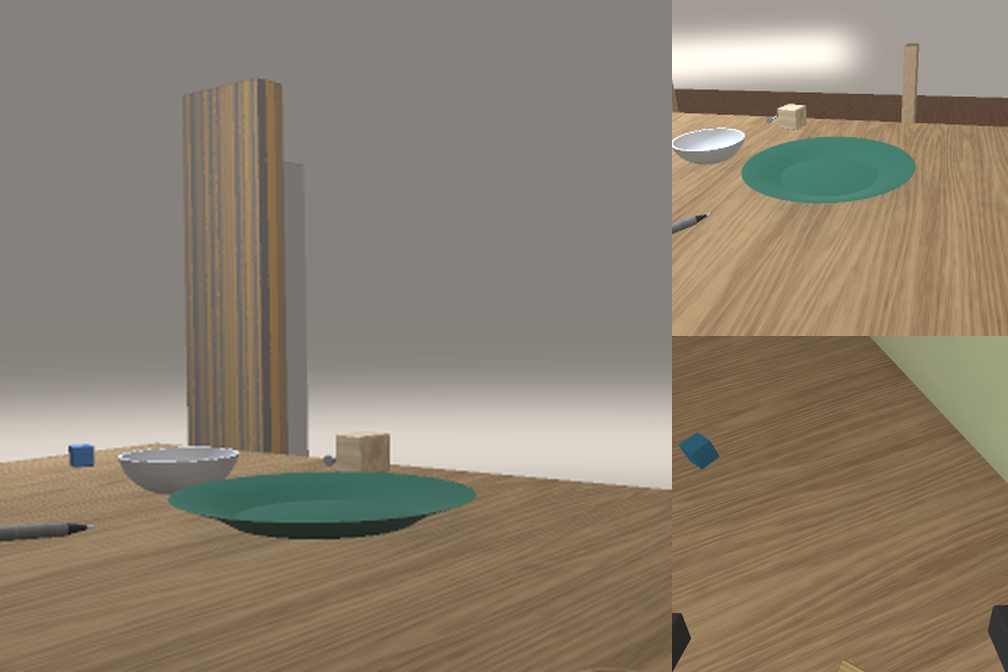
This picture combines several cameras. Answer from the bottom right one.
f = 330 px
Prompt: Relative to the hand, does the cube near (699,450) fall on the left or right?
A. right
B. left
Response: B. left

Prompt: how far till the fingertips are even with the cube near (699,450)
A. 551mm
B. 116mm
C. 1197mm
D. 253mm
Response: D. 253mm

